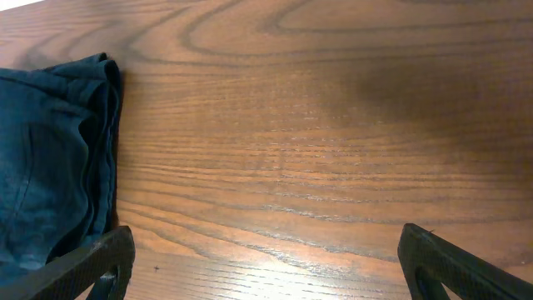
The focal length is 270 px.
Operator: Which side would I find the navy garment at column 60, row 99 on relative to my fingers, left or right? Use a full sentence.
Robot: With the gripper as reference, the navy garment sits to the left.
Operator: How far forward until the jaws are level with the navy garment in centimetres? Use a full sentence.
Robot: The along-axis distance from the fingertips to the navy garment works out to 24.9 centimetres.
